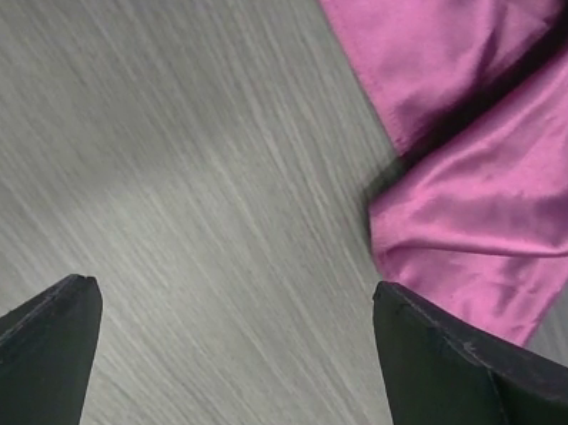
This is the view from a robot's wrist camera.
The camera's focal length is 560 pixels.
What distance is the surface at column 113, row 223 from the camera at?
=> 0.238 metres
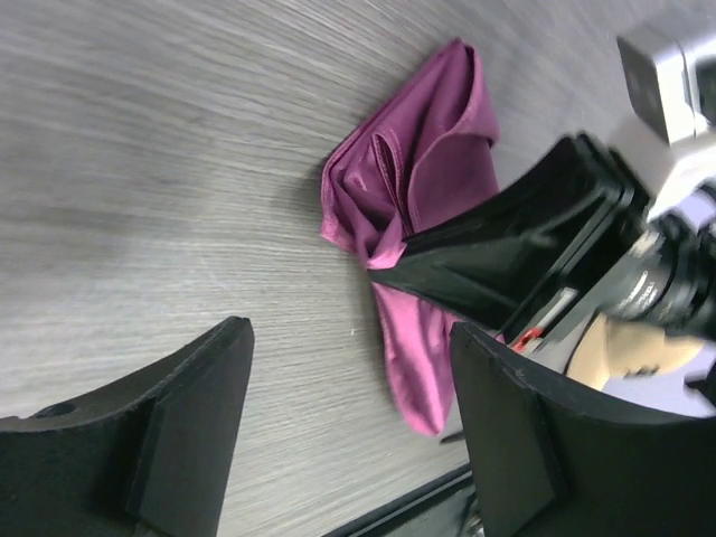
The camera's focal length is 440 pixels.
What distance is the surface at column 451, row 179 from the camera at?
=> 0.266 metres
